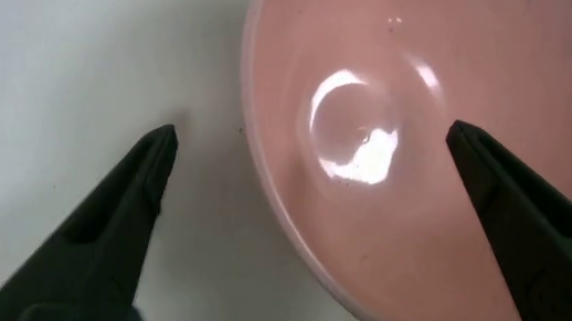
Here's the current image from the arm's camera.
depth from camera for the point at 73,74
Answer in meters.
0.156 m.
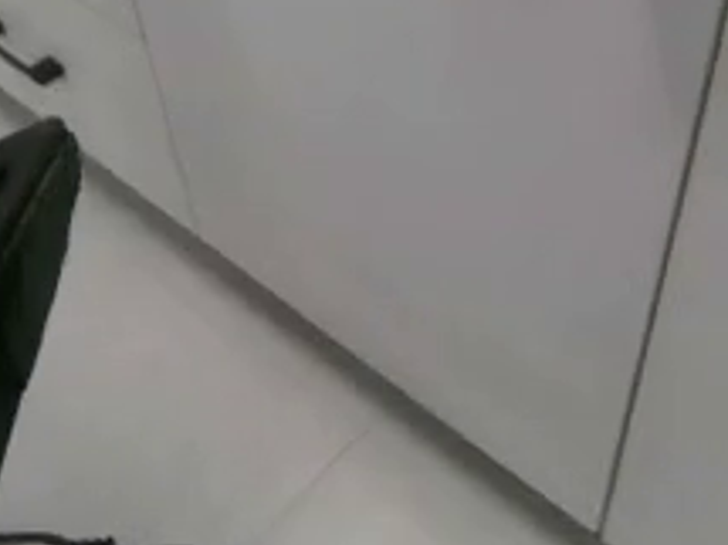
depth from camera for the point at 458,66
Answer in meters.
0.517 m.
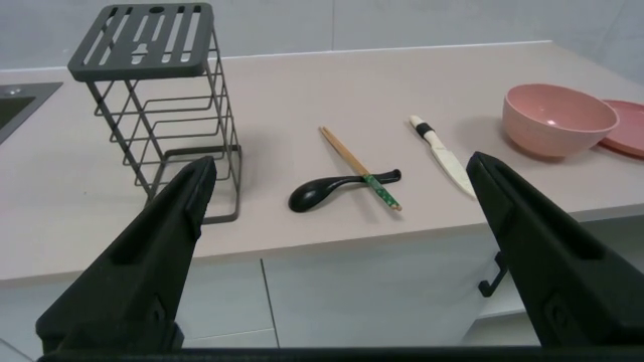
depth from camera for the point at 562,251
Answer in meters.
0.080 m.
